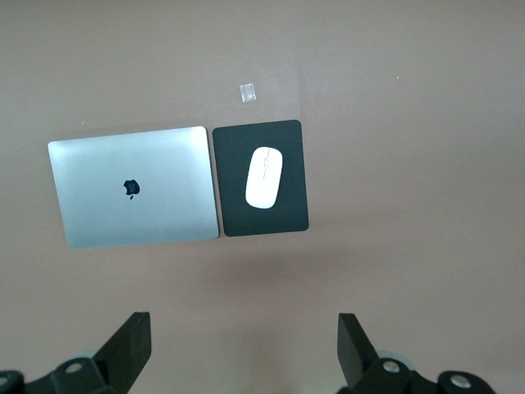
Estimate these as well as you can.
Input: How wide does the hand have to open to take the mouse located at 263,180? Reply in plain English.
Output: Measured across, the mouse located at 263,180 comes to 2.4 inches.
